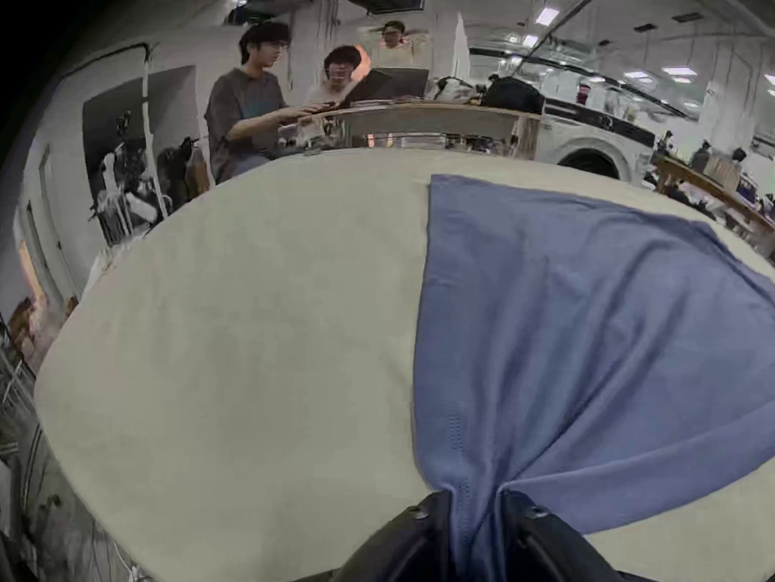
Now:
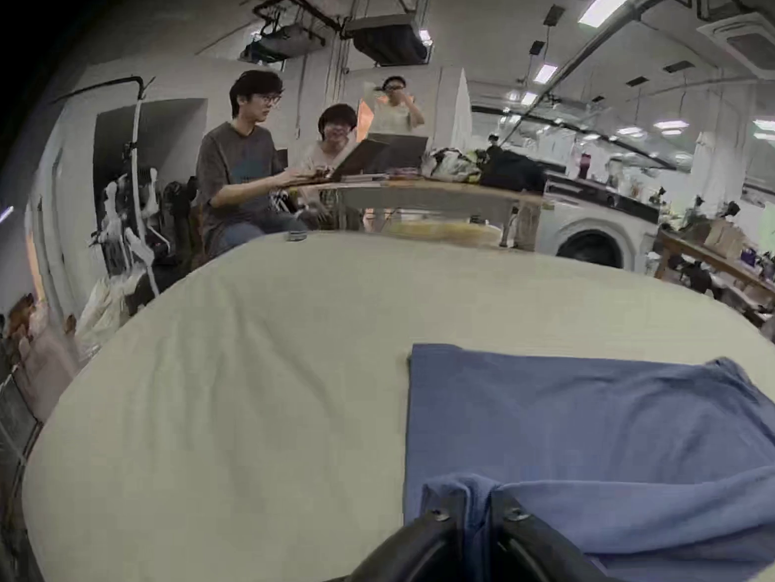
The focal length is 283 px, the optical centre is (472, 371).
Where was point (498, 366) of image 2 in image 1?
[498, 188]
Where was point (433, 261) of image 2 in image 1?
[441, 156]
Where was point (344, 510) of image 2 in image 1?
[380, 230]
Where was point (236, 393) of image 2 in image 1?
[285, 207]
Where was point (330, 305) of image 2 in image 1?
[357, 172]
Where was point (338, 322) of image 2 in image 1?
[366, 176]
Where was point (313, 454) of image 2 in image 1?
[355, 215]
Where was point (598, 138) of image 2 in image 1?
[604, 81]
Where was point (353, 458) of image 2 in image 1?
[388, 214]
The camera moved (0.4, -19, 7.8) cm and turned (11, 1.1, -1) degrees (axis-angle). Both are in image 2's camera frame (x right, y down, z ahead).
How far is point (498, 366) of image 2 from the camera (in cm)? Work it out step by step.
Match in image 1: (498, 188)
Lens distortion: too large to triangulate
Depth by eye ≈ 33.0 cm
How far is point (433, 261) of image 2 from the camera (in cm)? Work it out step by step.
Match in image 1: (441, 156)
Lens distortion: too large to triangulate
Depth by eye ≈ 63.2 cm
